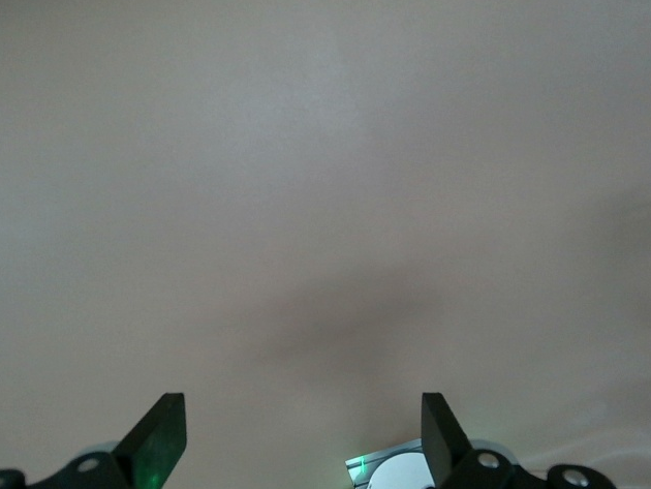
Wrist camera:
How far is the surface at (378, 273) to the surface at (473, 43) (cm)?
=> 35.3
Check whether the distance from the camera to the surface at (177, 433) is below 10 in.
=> Yes.
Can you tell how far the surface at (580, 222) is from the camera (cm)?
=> 60.3
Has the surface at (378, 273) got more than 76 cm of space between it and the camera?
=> No.
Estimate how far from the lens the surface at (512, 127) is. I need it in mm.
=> 577
